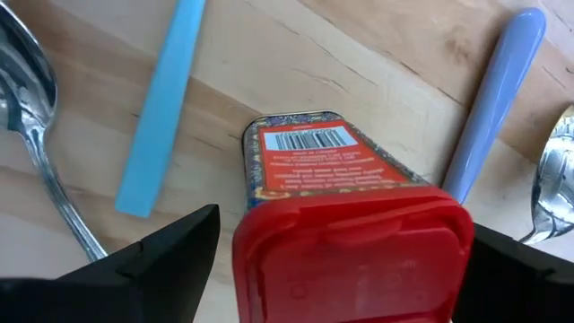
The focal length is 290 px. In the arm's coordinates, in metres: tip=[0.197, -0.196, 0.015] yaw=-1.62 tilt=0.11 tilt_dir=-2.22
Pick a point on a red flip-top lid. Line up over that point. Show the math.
Red flip-top lid: at (352, 257)
Going straight down, the gripper lands at: (305, 179)
Error right in the image ≈ -0.002 m
Error up in the image ≈ 0.023 m, ignoring height (the point only appears below the landing spot because of the viewpoint)
Image right, in the arm's axes = (cos(yaw), sin(yaw)) = (cos(-1.62), sin(-1.62)) = (-0.049, -0.999)
Image up, in the arm's axes = (-sin(yaw), cos(yaw)) = (0.999, -0.049)
Move = error right × image right + error up × image up = -0.002 × (-0.049, -0.999) + 0.023 × (0.999, -0.049) = (0.023, 0.001) m
New position = tip + move = (0.197, -0.196) + (0.023, 0.001) = (0.220, -0.195) m
Length of the move = √(0.023² + 0.001²) = 0.023 m
Lined up before moving (within 0.02 m)? 0.023 ≥ 0.02, so no
